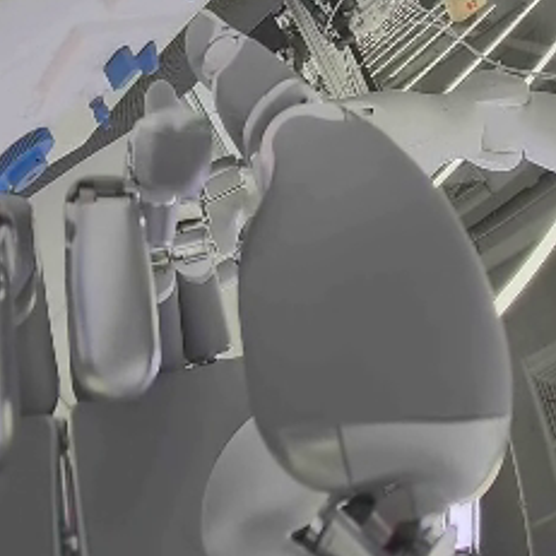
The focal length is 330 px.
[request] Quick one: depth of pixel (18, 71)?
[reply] Approximately 115 mm.
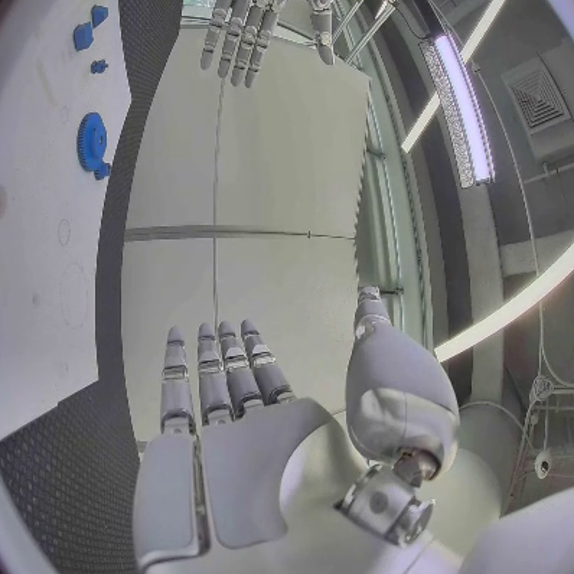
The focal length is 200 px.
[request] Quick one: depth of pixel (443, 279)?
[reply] Approximately 1588 mm.
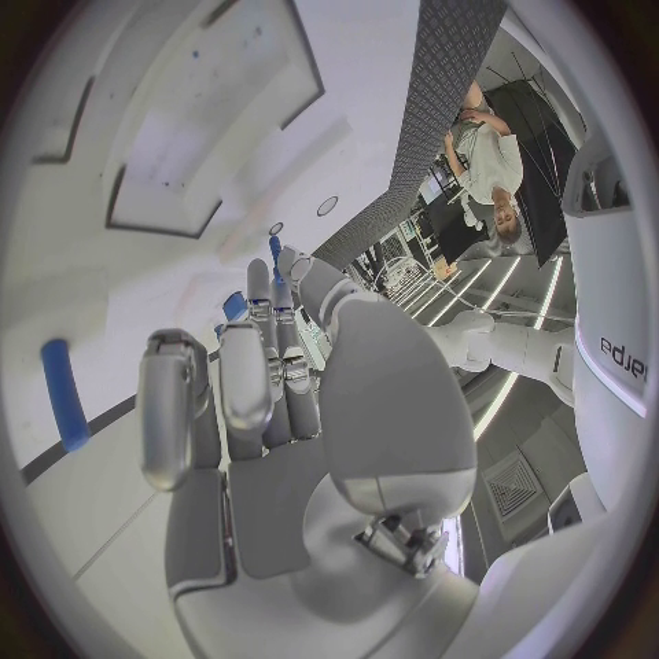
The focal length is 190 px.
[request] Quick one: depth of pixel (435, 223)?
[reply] Approximately 2186 mm.
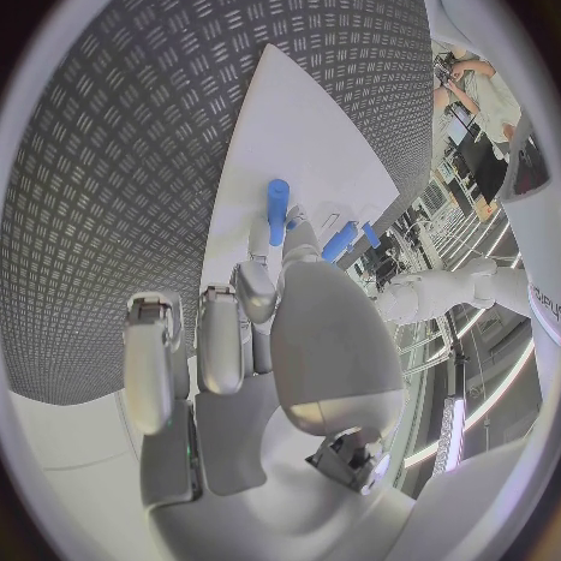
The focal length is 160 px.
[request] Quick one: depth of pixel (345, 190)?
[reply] Approximately 158 mm.
